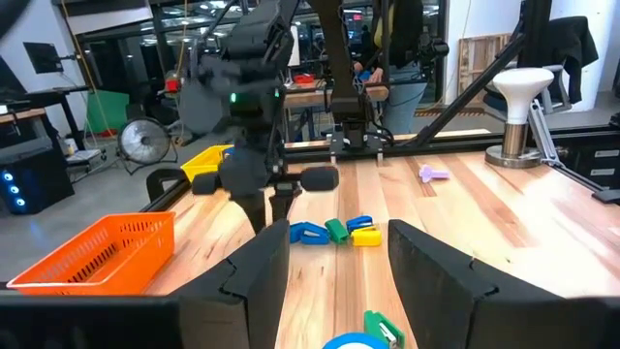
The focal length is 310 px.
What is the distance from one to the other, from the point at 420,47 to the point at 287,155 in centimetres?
144.8

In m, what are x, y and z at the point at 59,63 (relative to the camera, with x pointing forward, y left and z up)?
(3.452, 2.810, 1.268)

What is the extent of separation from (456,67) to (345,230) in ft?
15.840

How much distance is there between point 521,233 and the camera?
406 mm

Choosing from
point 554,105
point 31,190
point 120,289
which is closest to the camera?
point 120,289

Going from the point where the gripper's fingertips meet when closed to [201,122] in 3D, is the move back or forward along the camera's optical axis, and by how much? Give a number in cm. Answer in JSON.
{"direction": "forward", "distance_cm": 20.7}

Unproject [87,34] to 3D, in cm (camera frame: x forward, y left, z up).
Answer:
(445.1, 322.0, 205.2)

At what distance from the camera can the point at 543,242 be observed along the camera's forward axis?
0.382 metres

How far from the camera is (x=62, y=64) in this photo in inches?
136.92

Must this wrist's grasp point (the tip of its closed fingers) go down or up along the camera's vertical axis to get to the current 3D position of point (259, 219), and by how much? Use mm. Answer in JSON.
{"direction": "down", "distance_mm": 36}

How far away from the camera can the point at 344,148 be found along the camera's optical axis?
747 millimetres

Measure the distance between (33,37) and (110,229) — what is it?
4.686 meters

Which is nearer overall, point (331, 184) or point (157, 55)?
point (331, 184)

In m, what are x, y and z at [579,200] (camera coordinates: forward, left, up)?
(0.466, -0.402, -0.034)

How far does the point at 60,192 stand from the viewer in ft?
10.058

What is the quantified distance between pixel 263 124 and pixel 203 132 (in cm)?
6.7

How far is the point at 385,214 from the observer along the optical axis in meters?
0.486

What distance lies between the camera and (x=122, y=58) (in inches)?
180.57

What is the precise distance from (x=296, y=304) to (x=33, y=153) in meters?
3.595

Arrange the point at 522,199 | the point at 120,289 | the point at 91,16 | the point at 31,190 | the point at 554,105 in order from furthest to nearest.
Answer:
the point at 91,16
the point at 31,190
the point at 554,105
the point at 522,199
the point at 120,289

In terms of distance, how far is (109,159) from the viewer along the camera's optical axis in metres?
4.003

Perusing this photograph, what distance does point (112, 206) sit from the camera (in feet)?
9.061

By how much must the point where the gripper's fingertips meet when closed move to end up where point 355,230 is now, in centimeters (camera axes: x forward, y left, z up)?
(31.7, -4.8, -5.3)

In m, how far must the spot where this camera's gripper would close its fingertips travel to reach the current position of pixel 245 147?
0.261

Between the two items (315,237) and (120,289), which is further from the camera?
(315,237)

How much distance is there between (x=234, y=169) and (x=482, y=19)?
500.5cm

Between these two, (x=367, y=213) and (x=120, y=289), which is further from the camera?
(x=367, y=213)
